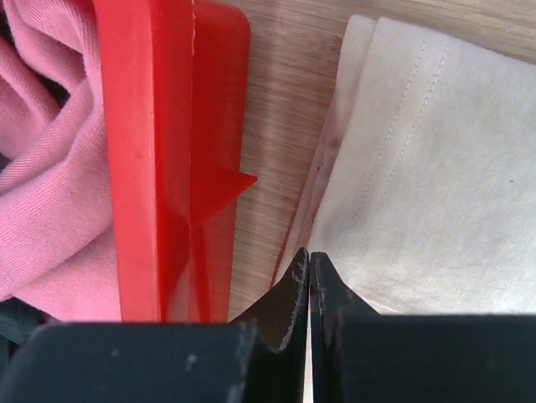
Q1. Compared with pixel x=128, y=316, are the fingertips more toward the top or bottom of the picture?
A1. Top

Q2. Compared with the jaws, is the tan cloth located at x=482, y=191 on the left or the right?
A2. Right

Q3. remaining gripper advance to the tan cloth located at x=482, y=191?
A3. 15 mm

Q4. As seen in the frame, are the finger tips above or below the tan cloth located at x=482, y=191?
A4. Below

